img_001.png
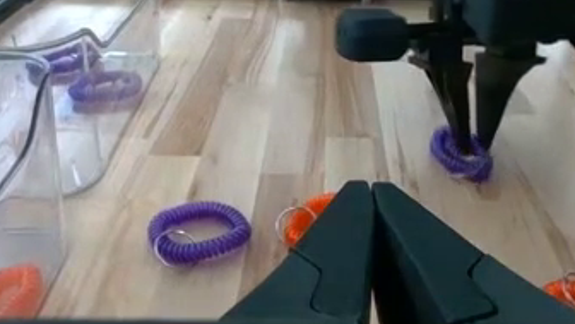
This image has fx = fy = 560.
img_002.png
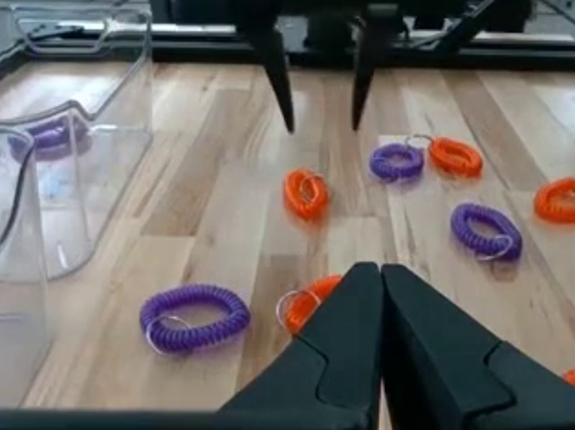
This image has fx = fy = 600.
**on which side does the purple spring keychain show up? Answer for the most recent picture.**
Right.

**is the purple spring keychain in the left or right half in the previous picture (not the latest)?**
Left.

